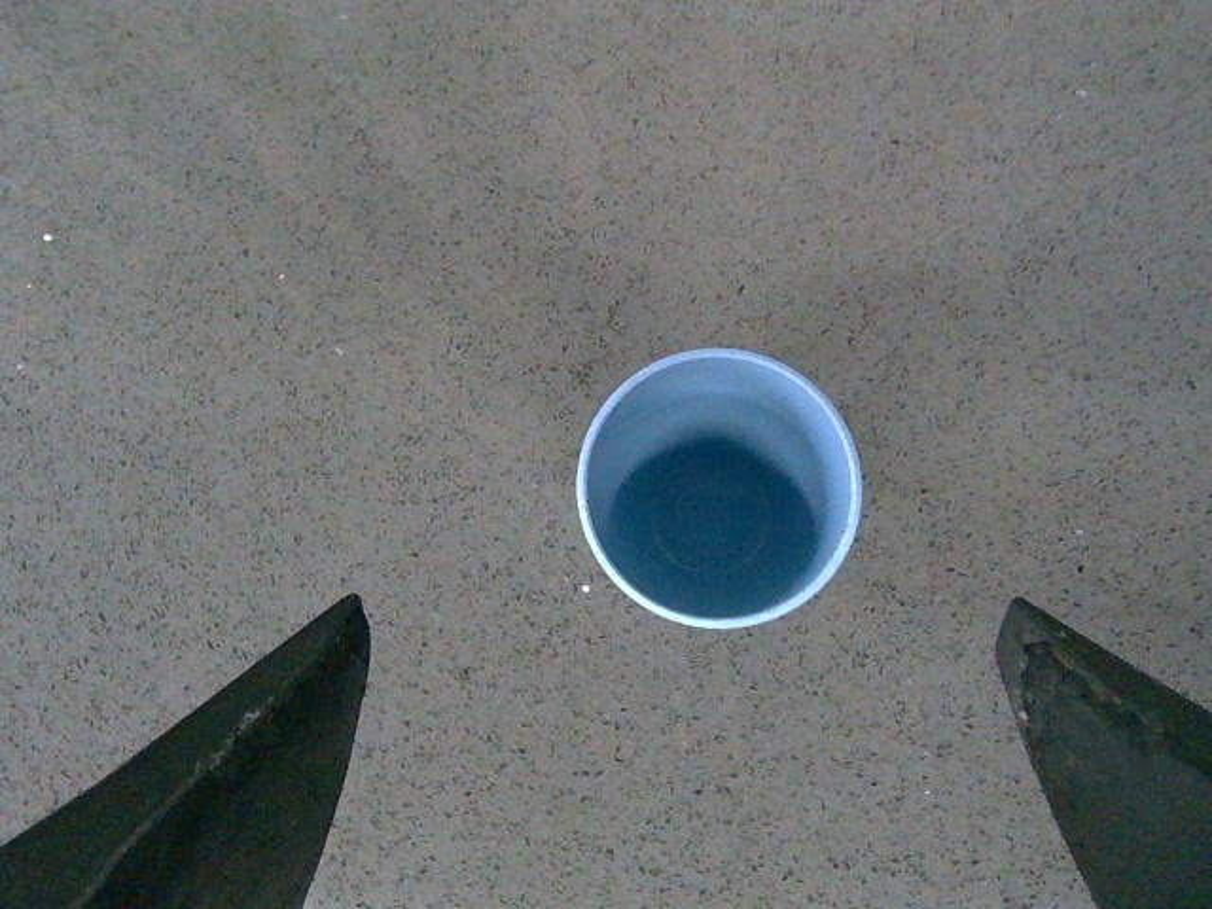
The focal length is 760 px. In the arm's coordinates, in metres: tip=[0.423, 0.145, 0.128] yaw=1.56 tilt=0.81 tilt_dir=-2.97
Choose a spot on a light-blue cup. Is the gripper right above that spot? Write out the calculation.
Light-blue cup: at (716, 472)
Spot straight below the gripper: (716, 659)
Offset right in the image ≈ 0.002 m
Offset up in the image ≈ 0.074 m
Image right, in the arm's axes = (cos(yaw), sin(yaw)) = (cos(1.56), sin(1.56)) = (0.011, 1.000)
Image up, in the arm's axes = (-sin(yaw), cos(yaw)) = (-1.000, 0.011)
Move = offset right × image right + offset up × image up = 0.002 × (0.011, 1.000) + 0.074 × (-1.000, 0.011) = (-0.074, 0.003) m
Target = tip + move = (0.423, 0.145) + (-0.074, 0.003) = (0.349, 0.148) m
Distance to move = √((-0.074)² + 0.003²) = 0.074 m
Lined up (within 0.02 m)? 0.074 ≥ 0.02, so no
